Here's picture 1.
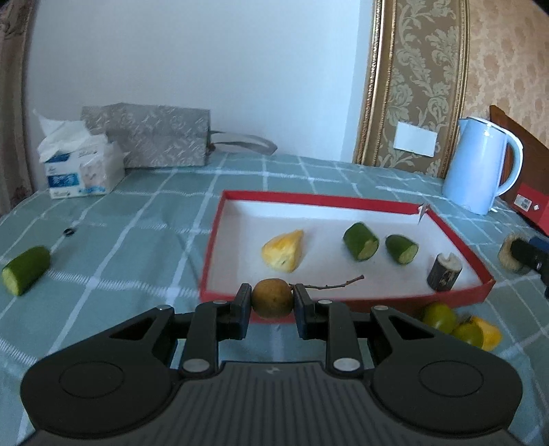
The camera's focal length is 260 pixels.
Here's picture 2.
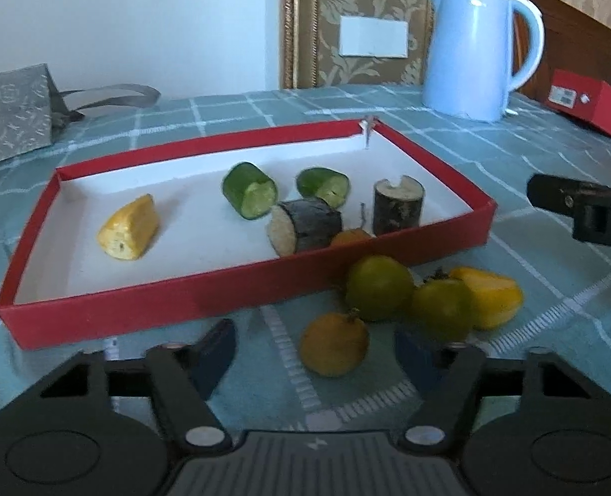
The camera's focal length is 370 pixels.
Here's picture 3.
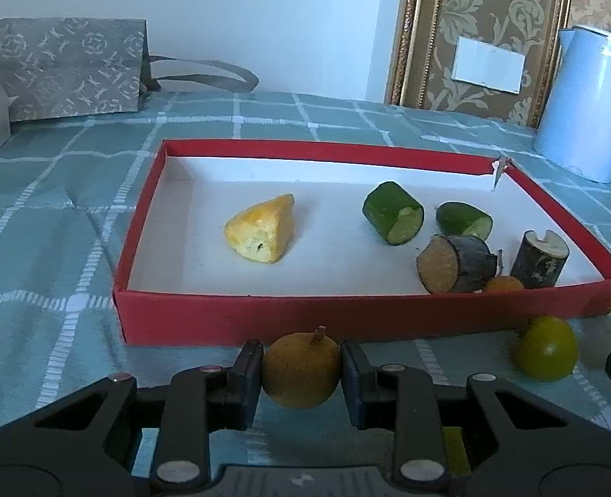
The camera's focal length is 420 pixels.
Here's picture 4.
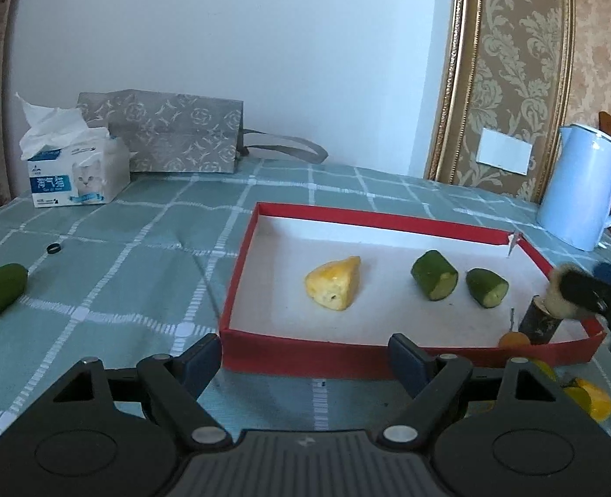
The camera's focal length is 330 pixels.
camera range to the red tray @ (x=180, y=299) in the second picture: 174 millimetres.
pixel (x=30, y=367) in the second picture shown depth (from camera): 151 millimetres.
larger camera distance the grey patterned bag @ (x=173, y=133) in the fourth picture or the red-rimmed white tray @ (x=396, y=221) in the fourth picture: The grey patterned bag.
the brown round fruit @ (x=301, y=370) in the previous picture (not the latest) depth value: 127 millimetres.
